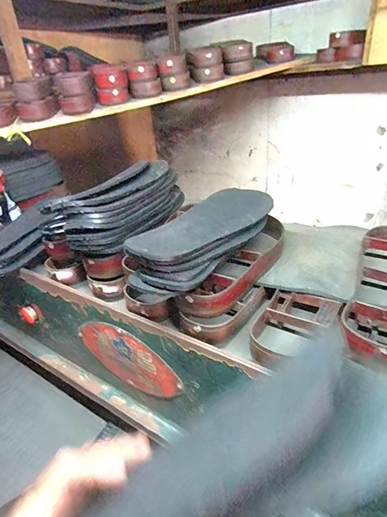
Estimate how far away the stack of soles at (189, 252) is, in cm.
52.5
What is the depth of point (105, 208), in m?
0.57
